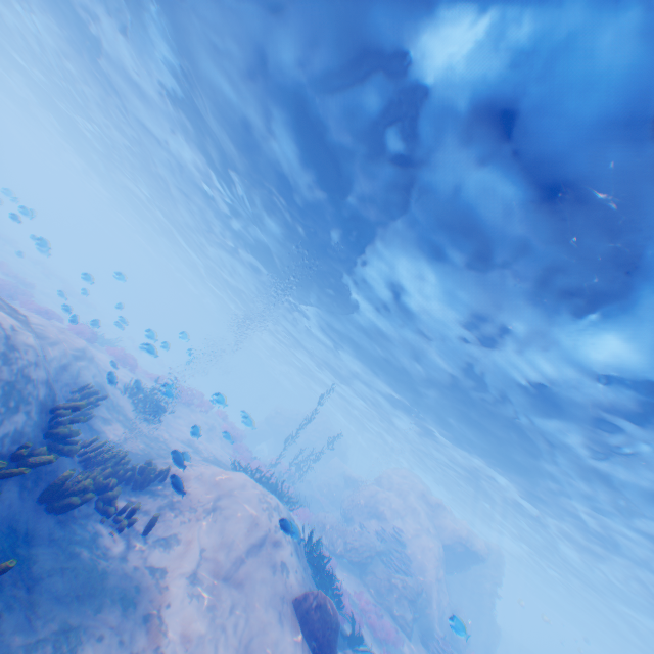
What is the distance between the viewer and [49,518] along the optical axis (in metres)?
5.99

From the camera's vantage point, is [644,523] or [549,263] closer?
[549,263]

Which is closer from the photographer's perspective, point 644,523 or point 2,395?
point 2,395

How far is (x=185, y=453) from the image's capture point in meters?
13.4

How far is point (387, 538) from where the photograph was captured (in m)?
21.0

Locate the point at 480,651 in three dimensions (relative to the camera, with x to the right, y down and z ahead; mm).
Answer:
(12838, 27084, 27297)

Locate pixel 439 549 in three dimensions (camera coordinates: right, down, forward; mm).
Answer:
(7306, 14380, 21156)

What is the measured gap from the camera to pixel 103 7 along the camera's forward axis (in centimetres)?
1380

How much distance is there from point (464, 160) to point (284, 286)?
710 inches

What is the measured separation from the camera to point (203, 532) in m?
8.44

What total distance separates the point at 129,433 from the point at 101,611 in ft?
23.2

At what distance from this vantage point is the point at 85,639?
16.1 feet

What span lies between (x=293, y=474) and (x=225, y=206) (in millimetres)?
20790

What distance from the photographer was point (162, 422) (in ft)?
54.5

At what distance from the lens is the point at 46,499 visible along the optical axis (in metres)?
6.05

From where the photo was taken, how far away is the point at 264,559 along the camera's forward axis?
881 cm

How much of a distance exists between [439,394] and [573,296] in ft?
40.4

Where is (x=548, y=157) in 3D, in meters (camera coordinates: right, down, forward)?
(4.68, -3.58, 6.92)

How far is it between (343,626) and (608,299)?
42.5ft

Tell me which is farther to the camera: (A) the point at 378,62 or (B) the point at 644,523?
(B) the point at 644,523

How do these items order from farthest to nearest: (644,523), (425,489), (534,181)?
1. (425,489)
2. (644,523)
3. (534,181)

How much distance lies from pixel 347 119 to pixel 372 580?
70.0 feet

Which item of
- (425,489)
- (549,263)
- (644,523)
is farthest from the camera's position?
(425,489)
